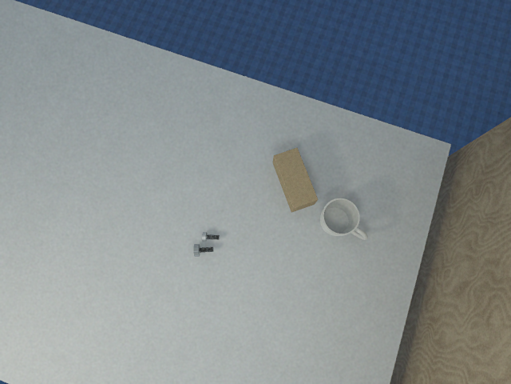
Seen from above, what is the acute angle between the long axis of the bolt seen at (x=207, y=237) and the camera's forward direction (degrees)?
About 87 deg
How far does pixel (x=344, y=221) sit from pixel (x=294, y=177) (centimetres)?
About 16 cm
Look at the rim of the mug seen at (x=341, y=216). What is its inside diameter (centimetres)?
About 7 cm
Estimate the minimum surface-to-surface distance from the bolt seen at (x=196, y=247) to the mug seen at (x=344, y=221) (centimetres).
About 25 cm
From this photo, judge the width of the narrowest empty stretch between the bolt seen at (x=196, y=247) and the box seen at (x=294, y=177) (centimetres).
About 20 cm
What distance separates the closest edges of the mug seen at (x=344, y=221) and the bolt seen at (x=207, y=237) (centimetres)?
About 23 cm
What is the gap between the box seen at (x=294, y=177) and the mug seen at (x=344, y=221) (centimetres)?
About 2 cm
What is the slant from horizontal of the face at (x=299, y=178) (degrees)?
About 0 deg
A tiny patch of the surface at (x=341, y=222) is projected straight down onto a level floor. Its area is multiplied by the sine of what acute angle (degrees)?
About 90 deg
